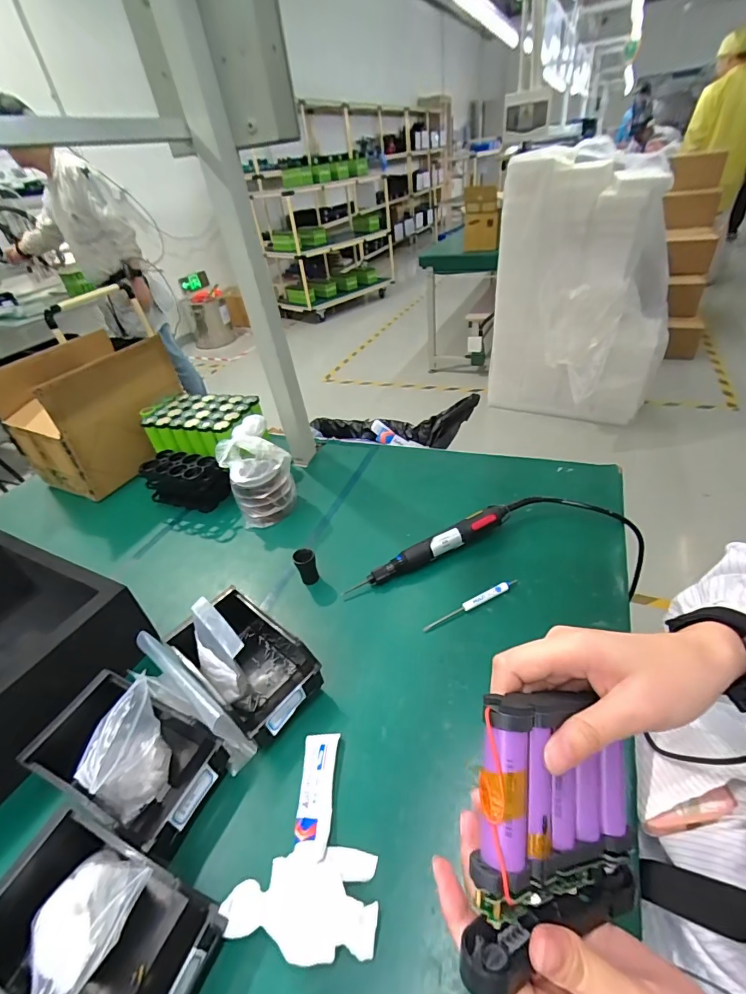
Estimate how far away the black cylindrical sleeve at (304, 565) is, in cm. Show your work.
Edge pixels: (301, 548), (310, 586)
Actual span across the line of sight: about 5.9 cm
Span in pixels = sqrt((310 - 301)^2 + (586 - 548)^2) = 39 px
Focal length: about 430 px
Depth = focal length * actual span / span in pixels = 430 * 5.9 / 39 = 65.1 cm
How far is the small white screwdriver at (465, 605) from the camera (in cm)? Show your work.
Edge pixels: (423, 631), (515, 581)
Actual span across the line of sight: about 14.2 cm
Span in pixels = sqrt((515 - 423)^2 + (631 - 581)^2) = 105 px
Depth = focal length * actual span / span in pixels = 430 * 14.2 / 105 = 58.2 cm
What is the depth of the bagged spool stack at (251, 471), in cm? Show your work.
Edge pixels: (238, 425), (281, 519)
Actual span across the line of sight: about 19.0 cm
Span in pixels = sqrt((281 - 238)^2 + (519 - 425)^2) = 103 px
Depth = focal length * actual span / span in pixels = 430 * 19.0 / 103 = 79.3 cm
